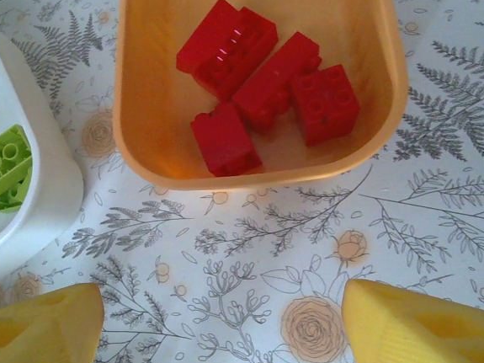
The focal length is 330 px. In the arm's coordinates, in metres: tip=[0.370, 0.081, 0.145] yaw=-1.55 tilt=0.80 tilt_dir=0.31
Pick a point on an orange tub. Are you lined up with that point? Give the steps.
Orange tub: pixel (145, 131)
Where the gripper would land, going straight down: (278, 288)
Gap right in the picture ~ -0.075 m
Gap up in the picture ~ 0.101 m
Picture right, in the arm's axes = (cos(yaw), sin(yaw)) = (cos(-1.55), sin(-1.55)) = (0.021, -1.000)
Picture up, in the arm's axes = (-sin(yaw), cos(yaw)) = (1.000, 0.021)
Move = gap right * picture right + gap up * picture up = -0.075 * (0.021, -1.000) + 0.101 * (1.000, 0.021) = (0.099, 0.077) m
New position = tip + move = (0.370, 0.081) + (0.099, 0.077) = (0.469, 0.158) m
Distance to move = sqrt(0.099**2 + 0.077**2) = 0.125 m
Lined up (within 0.02 m)? 0.125 >= 0.02, so no
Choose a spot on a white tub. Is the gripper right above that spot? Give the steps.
White tub: pixel (27, 216)
Where the gripper would land, going straight down: (278, 288)
Gap right in the picture ~ -0.143 m
Gap up in the picture ~ 0.045 m
Picture right, in the arm's axes = (cos(yaw), sin(yaw)) = (cos(-1.55), sin(-1.55)) = (0.021, -1.000)
Picture up, in the arm's axes = (-sin(yaw), cos(yaw)) = (1.000, 0.021)
Move = gap right * picture right + gap up * picture up = -0.143 * (0.021, -1.000) + 0.045 * (1.000, 0.021) = (0.042, 0.144) m
New position = tip + move = (0.370, 0.081) + (0.042, 0.144) = (0.412, 0.225) m
Distance to move = sqrt(0.042**2 + 0.144**2) = 0.150 m
Lined up (within 0.02 m)? 0.150 >= 0.02, so no
